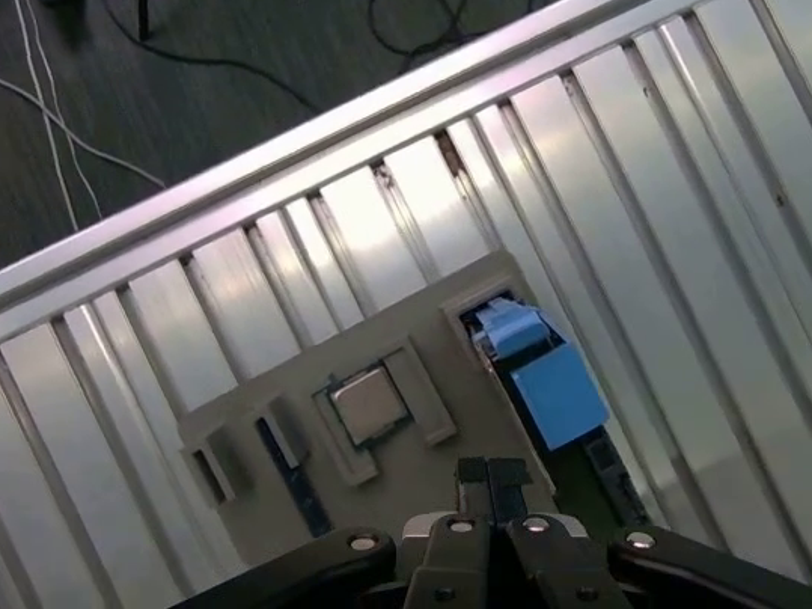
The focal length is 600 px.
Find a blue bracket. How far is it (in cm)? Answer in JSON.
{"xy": [555, 385], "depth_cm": 17.8}
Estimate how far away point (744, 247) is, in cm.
34.2
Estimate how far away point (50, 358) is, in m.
0.33
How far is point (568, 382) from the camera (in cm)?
17.8
